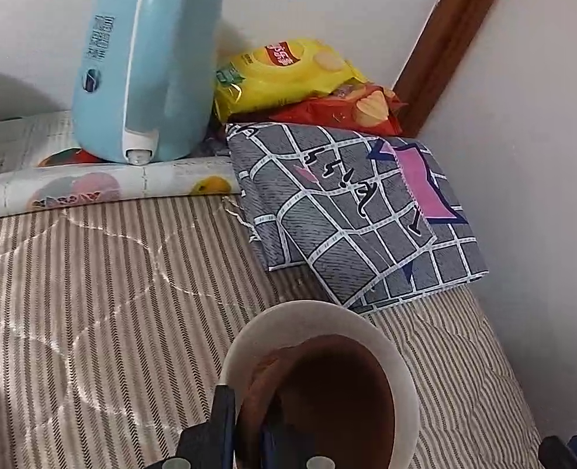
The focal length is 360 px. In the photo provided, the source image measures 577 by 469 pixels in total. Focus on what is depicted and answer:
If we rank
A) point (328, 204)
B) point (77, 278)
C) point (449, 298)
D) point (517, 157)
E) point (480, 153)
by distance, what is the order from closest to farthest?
point (77, 278) → point (328, 204) → point (449, 298) → point (517, 157) → point (480, 153)

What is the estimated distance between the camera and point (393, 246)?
33.6cm

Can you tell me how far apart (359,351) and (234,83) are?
0.334 meters

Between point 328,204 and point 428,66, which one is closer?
point 328,204

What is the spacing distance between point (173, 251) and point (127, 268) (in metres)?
0.041

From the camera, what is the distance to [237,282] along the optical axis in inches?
10.95

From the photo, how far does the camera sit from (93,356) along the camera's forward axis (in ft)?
0.642

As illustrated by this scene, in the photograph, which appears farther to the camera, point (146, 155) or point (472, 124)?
point (472, 124)

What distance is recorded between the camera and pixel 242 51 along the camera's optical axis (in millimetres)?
440

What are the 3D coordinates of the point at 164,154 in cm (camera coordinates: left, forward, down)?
(11.4, 32.1, -7.9)

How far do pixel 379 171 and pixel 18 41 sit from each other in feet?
1.414

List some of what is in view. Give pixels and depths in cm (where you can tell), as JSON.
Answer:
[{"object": "folded checked cloth", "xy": [356, 209], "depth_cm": 33.3}, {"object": "printed mat", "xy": [46, 192], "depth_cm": 24.5}, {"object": "light blue kettle", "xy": [145, 57], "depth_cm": 20.8}, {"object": "white bowl", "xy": [373, 344]}, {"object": "dark brown bowl", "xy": [332, 408], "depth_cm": 13.0}]

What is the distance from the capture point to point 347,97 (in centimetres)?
39.1

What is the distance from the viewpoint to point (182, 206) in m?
0.314

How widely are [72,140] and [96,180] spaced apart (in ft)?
0.377

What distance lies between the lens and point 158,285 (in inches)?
9.92

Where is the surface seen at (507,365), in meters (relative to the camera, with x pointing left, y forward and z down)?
(-0.262, 0.344, 0.135)

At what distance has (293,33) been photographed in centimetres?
44.8
